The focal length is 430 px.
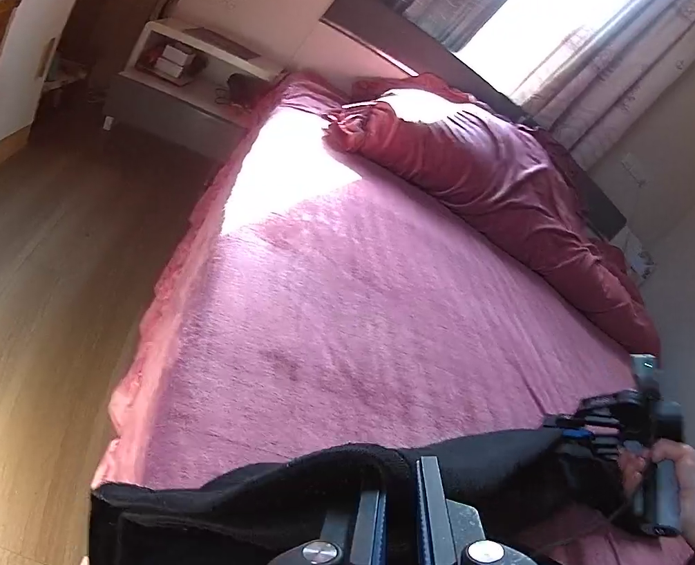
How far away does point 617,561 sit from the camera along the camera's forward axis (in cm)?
39.2

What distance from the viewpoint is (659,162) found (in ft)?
6.358

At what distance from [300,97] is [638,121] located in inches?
72.40

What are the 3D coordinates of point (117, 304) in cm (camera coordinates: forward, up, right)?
(88.1, -3.1, -53.3)

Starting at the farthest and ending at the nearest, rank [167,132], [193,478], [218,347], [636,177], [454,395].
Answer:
[636,177] > [167,132] > [454,395] > [218,347] > [193,478]

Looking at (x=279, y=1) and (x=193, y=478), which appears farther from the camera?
(x=279, y=1)

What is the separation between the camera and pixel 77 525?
495 mm

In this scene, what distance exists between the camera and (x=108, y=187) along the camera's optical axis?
1155mm

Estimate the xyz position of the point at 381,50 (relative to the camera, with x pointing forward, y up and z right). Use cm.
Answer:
(150.3, 92.5, 10.2)

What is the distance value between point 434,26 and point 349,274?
1501 millimetres

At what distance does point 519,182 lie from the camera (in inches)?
45.62

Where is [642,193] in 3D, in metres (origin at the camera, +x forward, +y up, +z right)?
(2.052, 0.611, 1.710)

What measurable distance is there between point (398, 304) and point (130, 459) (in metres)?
0.387

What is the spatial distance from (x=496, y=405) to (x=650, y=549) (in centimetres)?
40.3

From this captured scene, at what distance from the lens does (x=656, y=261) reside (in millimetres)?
2242

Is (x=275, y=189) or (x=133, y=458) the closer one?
(x=133, y=458)

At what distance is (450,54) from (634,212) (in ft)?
4.931

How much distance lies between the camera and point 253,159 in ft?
2.327

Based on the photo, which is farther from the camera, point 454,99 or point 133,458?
point 454,99

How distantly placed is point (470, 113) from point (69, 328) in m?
1.209

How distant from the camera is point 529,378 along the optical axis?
0.633 m

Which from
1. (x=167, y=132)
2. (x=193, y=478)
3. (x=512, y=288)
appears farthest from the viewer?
(x=167, y=132)

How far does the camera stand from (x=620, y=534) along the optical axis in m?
0.444
